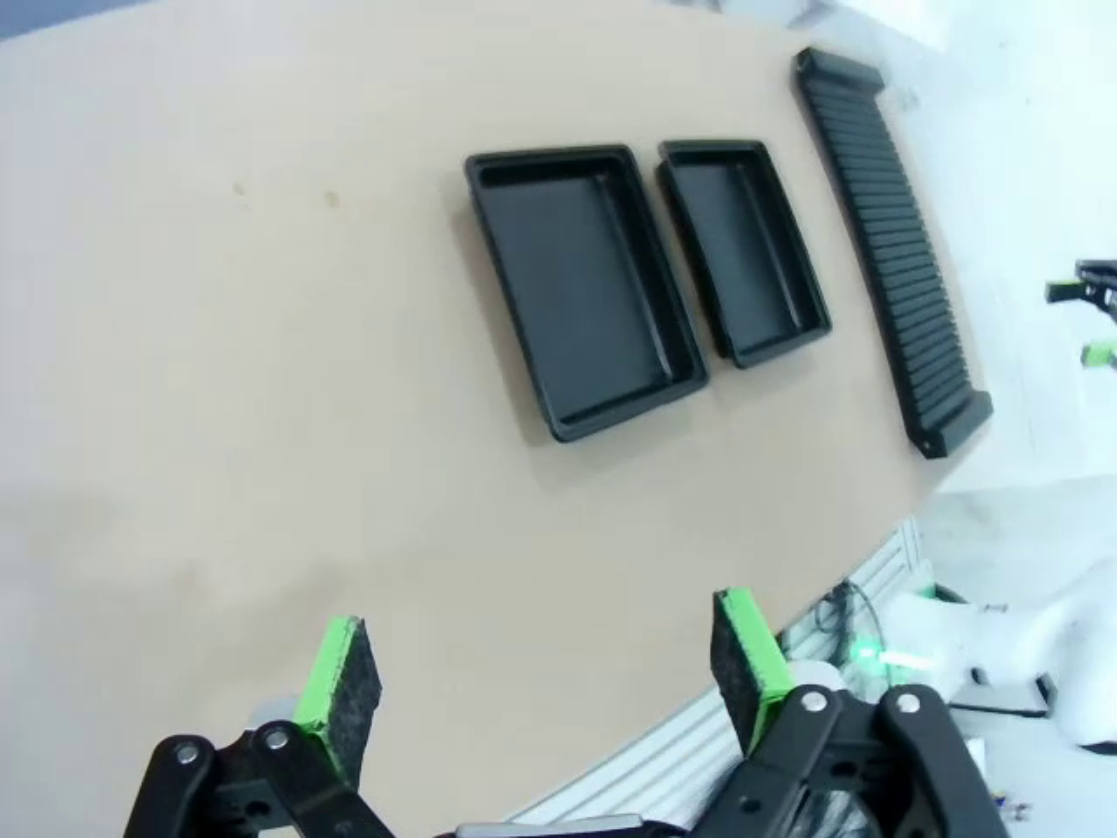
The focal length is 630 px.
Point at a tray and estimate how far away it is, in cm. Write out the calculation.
Location: (583, 269)
Endpoints: (546, 150), (632, 416)
Size in the image = √((632 − 546)² + (416 − 150)²) = 280 px
Physical size ≈ 19.0 cm
Depth = focal length × physical size / size in the image = 630 × 19.0 / 280 = 42.8 cm
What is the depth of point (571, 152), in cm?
40.9
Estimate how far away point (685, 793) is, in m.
0.607
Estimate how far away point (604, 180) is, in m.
0.450
